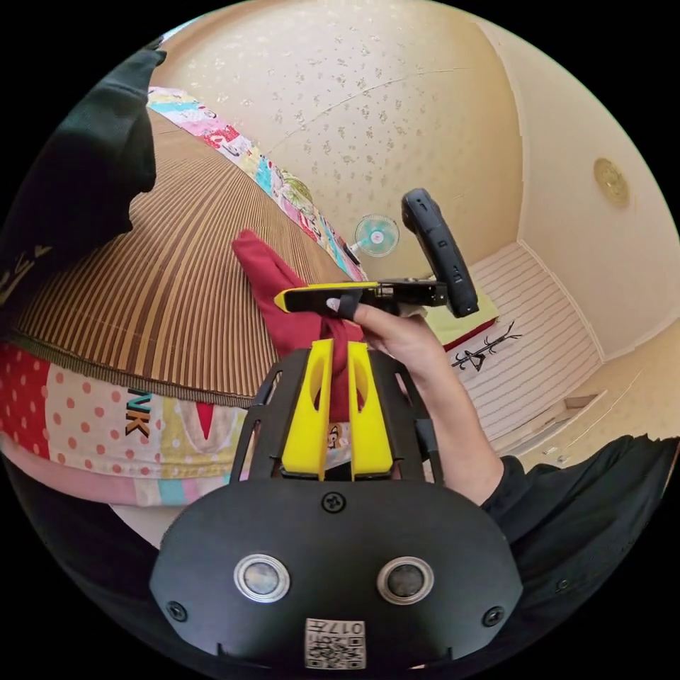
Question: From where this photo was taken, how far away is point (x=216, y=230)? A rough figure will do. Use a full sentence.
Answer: Along the camera's viewing axis, point (x=216, y=230) is 41 centimetres out.

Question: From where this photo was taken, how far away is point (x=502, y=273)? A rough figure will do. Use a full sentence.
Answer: Along the camera's viewing axis, point (x=502, y=273) is 291 centimetres out.

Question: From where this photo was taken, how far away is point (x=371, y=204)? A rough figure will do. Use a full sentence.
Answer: Along the camera's viewing axis, point (x=371, y=204) is 196 centimetres out.

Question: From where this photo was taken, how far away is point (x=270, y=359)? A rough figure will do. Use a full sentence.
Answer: Along the camera's viewing axis, point (x=270, y=359) is 40 centimetres out.

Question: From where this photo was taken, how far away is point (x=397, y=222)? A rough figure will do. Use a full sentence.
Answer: Along the camera's viewing axis, point (x=397, y=222) is 224 centimetres out.

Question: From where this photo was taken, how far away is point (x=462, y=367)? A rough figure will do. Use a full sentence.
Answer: Along the camera's viewing axis, point (x=462, y=367) is 293 centimetres out.

